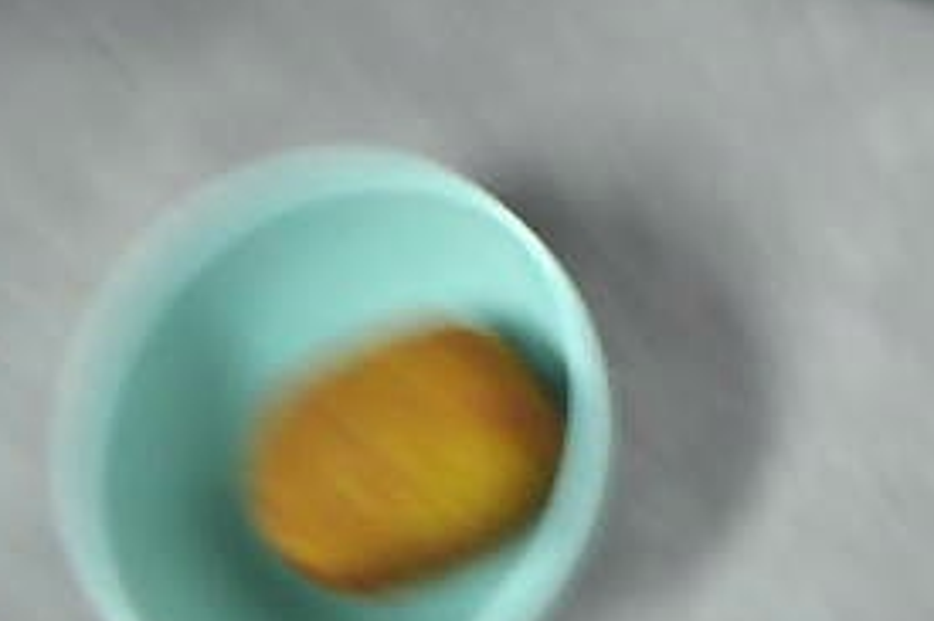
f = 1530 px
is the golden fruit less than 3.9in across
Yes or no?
Yes

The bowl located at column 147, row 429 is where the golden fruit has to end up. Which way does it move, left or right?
Left

